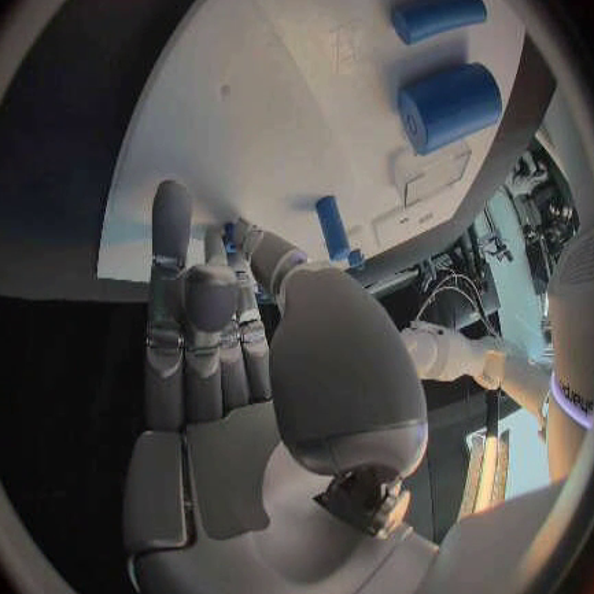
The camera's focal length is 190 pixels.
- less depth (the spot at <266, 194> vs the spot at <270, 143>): The spot at <270, 143>
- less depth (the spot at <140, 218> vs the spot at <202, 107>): The spot at <202, 107>
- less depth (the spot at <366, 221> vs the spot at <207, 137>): The spot at <207, 137>
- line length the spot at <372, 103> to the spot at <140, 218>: 6.2 inches
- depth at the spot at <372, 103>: 3.0 inches
